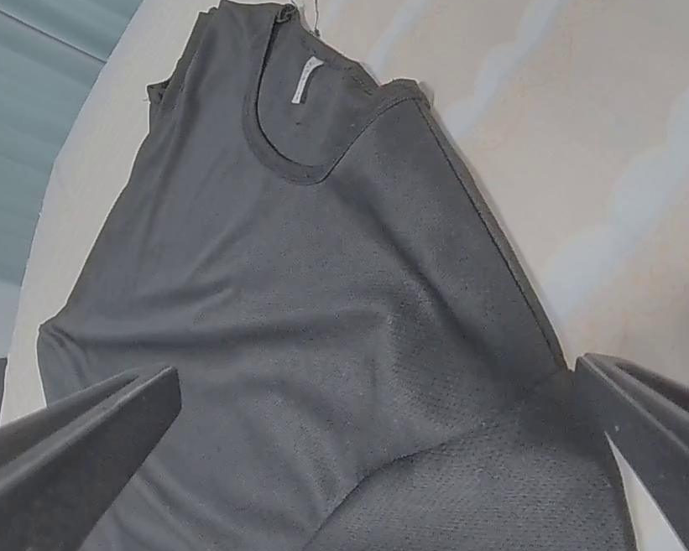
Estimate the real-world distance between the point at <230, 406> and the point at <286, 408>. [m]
0.05m

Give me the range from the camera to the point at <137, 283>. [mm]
373mm

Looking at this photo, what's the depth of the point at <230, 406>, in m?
0.23m

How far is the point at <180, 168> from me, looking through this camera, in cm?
35cm

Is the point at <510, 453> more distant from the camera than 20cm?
No

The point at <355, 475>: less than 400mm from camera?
Yes

